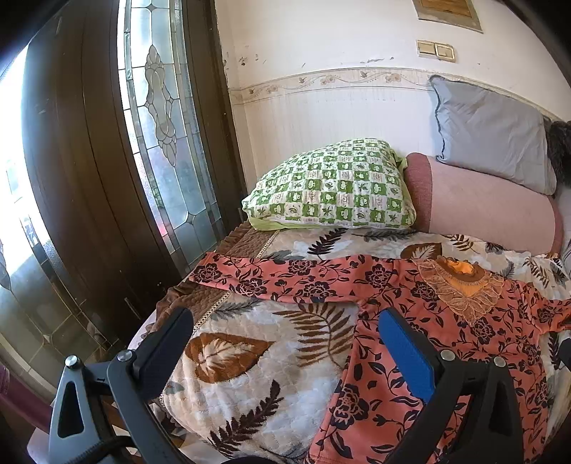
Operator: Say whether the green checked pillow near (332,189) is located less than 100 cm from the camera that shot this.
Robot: yes
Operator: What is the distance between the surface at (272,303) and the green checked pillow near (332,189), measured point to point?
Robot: 35.3 cm
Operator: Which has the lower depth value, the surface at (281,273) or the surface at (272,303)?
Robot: the surface at (272,303)
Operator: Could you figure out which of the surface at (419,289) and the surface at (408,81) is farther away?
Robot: the surface at (408,81)
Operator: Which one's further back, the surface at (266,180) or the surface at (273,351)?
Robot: the surface at (266,180)
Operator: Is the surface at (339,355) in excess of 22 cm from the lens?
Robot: yes
